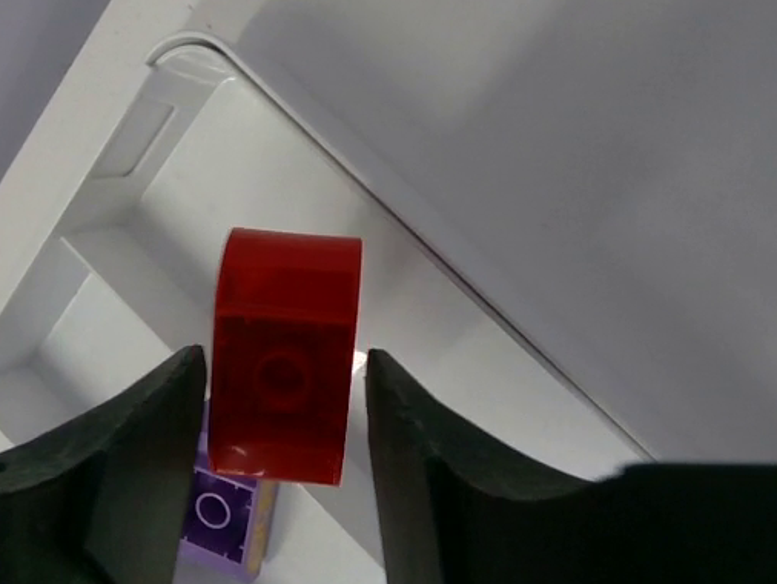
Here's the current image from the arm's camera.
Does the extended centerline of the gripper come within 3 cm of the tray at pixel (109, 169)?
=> No.
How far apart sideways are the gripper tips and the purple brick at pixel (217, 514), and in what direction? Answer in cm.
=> Something like 2.5 cm to the left.
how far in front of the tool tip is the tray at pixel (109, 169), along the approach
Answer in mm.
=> Approx. 71 mm.
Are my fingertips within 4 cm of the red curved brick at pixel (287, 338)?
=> Yes.
